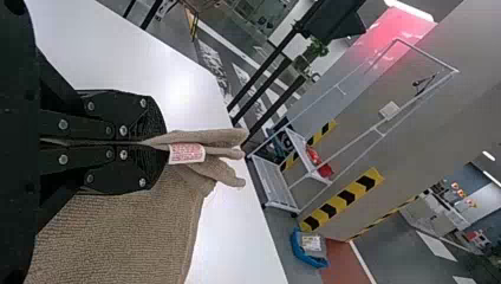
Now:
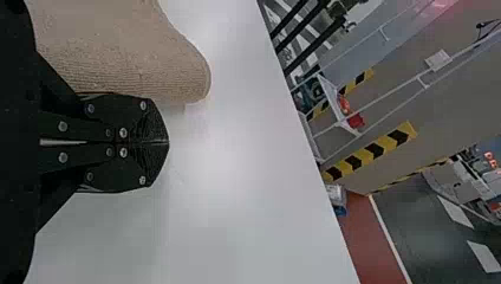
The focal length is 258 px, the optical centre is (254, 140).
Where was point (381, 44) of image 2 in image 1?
[339, 98]
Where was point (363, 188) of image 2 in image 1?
[342, 235]
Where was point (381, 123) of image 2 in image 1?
[348, 171]
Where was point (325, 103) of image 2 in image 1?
[295, 154]
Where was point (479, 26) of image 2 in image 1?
[414, 84]
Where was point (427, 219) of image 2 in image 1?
[410, 258]
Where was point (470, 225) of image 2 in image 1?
[453, 258]
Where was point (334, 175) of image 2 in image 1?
[312, 225]
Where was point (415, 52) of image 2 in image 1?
[369, 104]
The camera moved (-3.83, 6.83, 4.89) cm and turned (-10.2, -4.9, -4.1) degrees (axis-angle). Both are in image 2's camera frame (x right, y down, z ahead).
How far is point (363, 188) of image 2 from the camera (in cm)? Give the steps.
Match in image 1: (342, 235)
Lens distortion: small
With the camera's turn undone = (342, 235) rotated by (10.2, 4.9, 4.1) degrees = (357, 194)
Parallax in x = 357 - 363 = -6 px, too small to triangulate
Estimated depth ≈ 246.7 cm
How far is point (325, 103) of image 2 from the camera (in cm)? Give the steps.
Match in image 1: (295, 154)
Lens distortion: small
With the camera's turn undone = (295, 154) rotated by (10.2, 4.9, 4.1) degrees = (319, 112)
Parallax in y = 112 - 103 = 9 px, too small to triangulate
Estimated depth ≈ 240.4 cm
